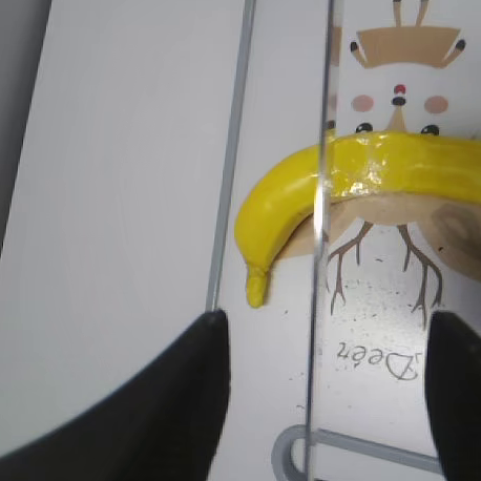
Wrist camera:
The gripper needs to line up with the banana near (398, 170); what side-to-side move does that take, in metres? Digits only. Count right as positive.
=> 0.039
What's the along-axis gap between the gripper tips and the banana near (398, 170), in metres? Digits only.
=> 0.154
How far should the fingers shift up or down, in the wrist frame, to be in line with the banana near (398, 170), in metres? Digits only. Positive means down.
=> -0.001
